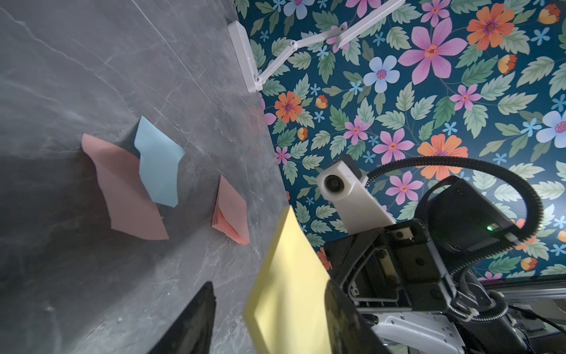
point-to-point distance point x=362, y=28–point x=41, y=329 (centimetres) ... 57.9
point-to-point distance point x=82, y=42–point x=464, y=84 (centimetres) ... 76.4
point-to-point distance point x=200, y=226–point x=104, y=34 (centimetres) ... 18.5
